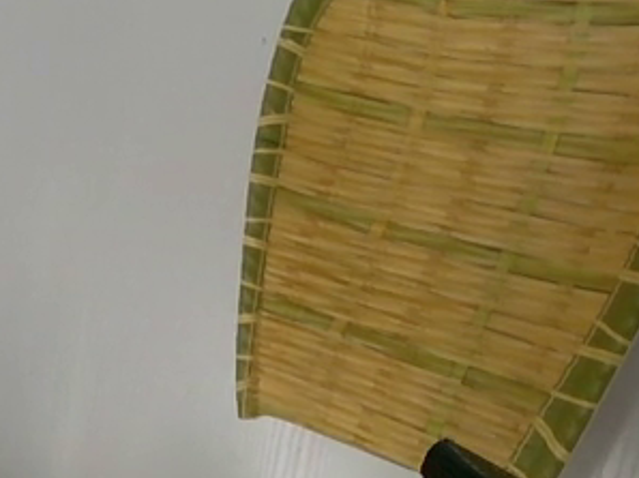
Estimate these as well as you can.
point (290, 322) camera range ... 35 cm.
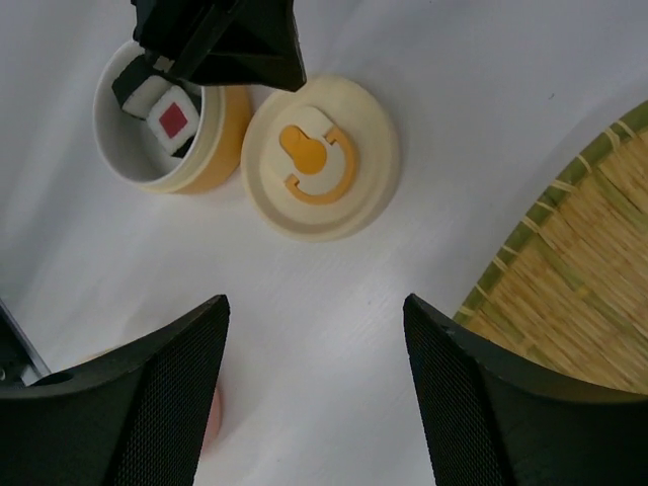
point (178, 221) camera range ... 35 cm.
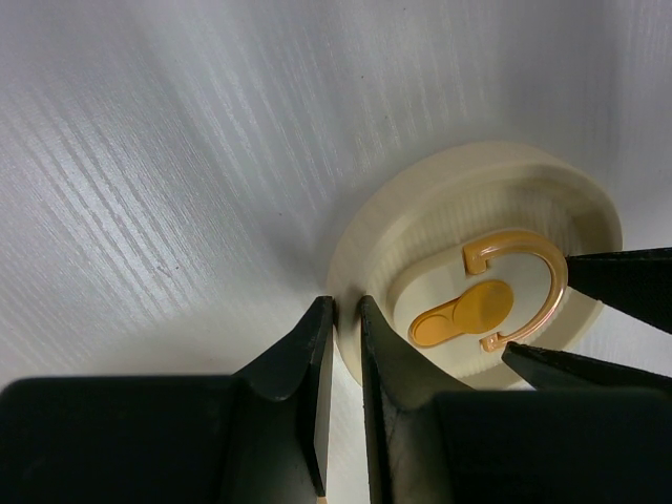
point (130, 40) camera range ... 10 cm.
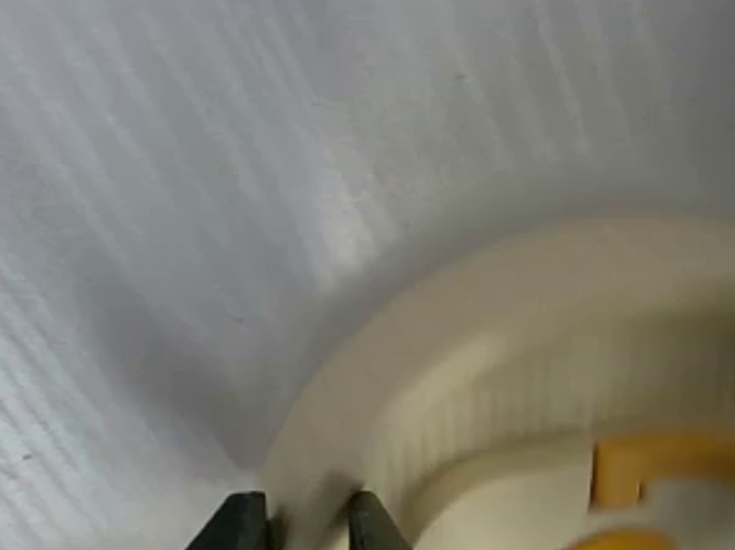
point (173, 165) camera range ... 13 cm.
